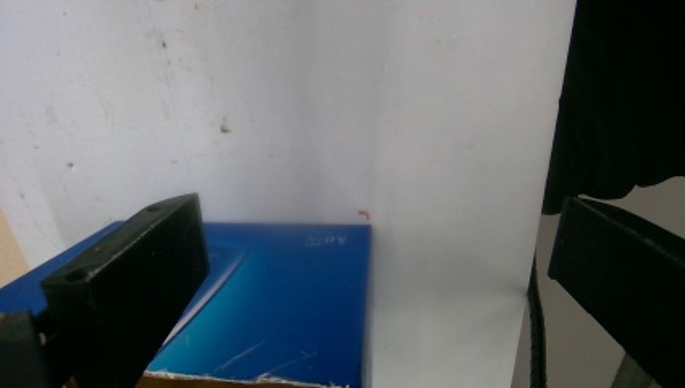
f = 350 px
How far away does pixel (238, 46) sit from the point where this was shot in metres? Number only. 0.259
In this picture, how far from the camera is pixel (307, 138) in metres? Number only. 0.280
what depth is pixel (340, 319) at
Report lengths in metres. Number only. 0.198
